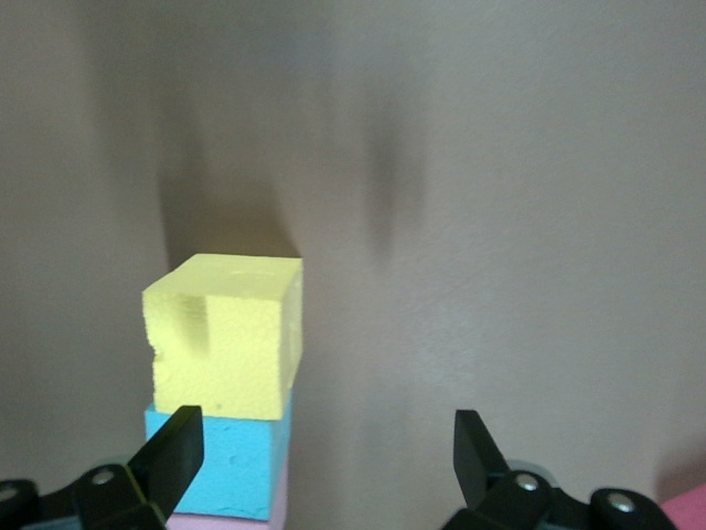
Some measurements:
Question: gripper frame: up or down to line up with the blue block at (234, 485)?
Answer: down

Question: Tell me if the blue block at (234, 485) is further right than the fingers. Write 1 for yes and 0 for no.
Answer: 0

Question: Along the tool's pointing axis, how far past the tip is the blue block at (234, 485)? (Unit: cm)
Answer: 2.9 cm

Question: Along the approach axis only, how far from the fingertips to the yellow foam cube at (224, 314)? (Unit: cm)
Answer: 1.3 cm

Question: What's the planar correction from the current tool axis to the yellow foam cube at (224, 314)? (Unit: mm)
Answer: 43 mm to the left; 43 mm up

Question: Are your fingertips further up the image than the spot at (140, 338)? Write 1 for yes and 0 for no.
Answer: 0

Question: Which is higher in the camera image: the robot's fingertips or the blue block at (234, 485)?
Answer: the robot's fingertips

